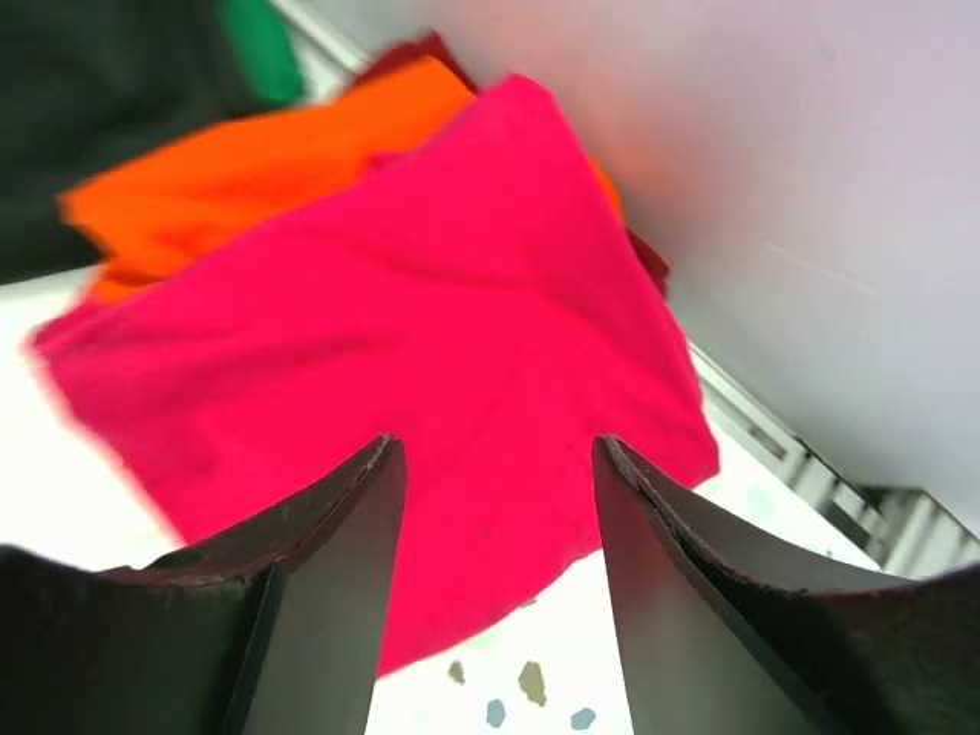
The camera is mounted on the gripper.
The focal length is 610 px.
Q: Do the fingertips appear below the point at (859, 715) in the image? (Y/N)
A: N
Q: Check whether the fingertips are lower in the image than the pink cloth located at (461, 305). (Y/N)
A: Y
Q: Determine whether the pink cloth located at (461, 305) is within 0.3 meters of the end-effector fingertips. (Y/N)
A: Y
